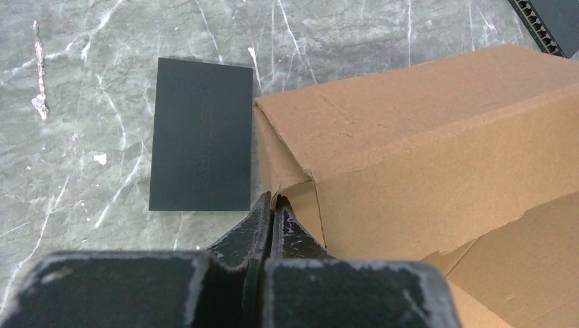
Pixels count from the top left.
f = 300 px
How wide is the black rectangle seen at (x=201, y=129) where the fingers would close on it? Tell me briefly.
About 98 millimeters, judging by the image.
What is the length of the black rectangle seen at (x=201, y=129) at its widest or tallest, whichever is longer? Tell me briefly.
About 156 millimeters.
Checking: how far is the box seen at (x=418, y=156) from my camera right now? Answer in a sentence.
That's 111 millimeters.
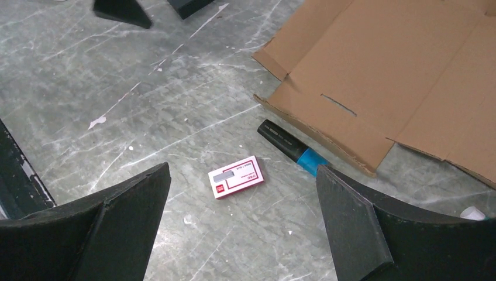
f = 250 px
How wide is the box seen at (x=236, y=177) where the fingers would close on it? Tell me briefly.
About 37 millimeters, judging by the image.
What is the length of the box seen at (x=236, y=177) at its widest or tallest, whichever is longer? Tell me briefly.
About 68 millimeters.
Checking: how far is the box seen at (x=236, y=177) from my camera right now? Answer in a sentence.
That's 339 millimeters.
